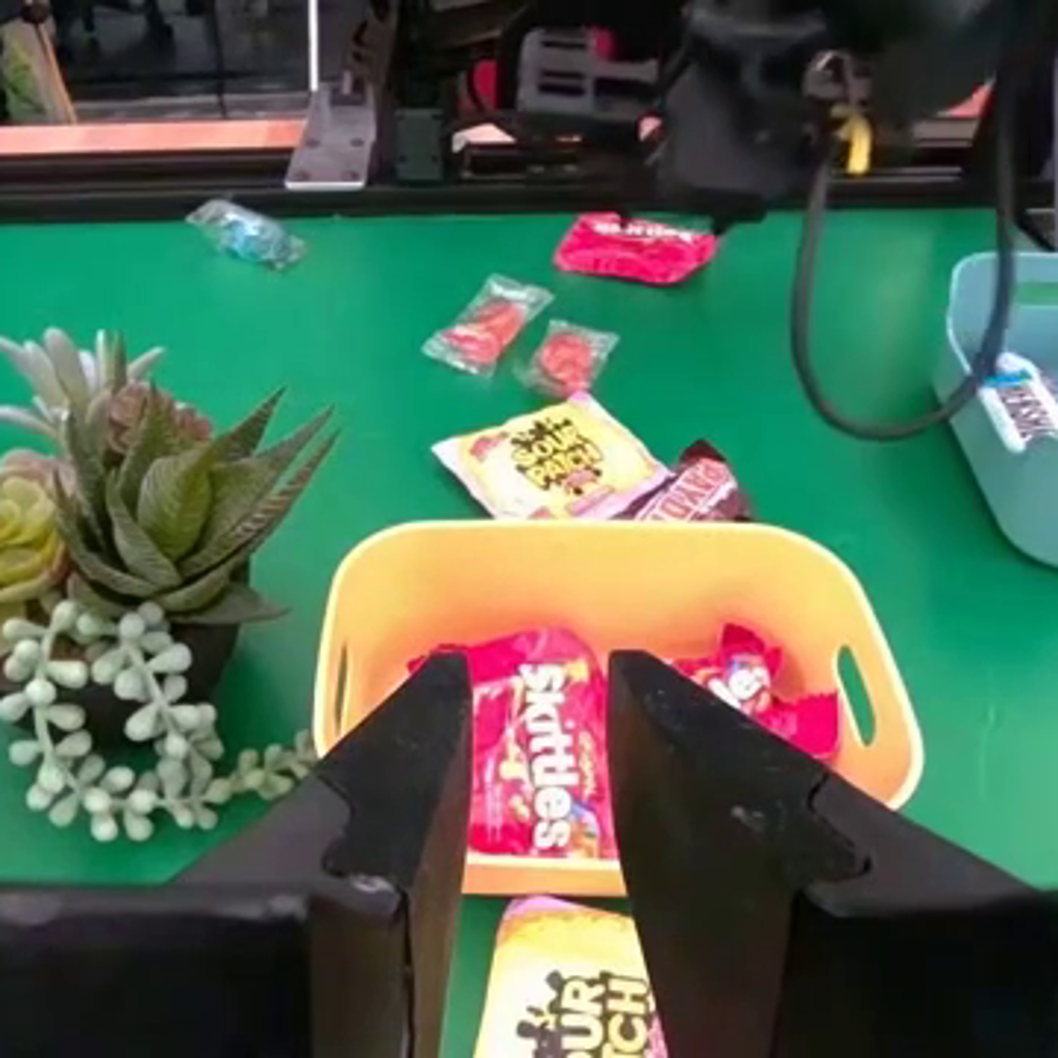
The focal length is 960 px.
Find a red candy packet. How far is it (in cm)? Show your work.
Position in the image: (615, 248)
Edges: (564, 238), (710, 260)
Size in pixels = √((710 - 564)² + (260 - 238)²) = 148 px
Actual size ≈ 8.3 cm
Depth = focal length × actual size / size in pixels = 960 × 8.3 / 148 = 53.8 cm
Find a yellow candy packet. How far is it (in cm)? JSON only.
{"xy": [556, 465], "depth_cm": 39.9}
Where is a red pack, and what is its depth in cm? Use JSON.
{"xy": [542, 777], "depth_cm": 27.5}
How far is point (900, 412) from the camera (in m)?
0.436
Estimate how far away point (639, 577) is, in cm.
30.6
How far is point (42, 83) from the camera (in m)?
2.118
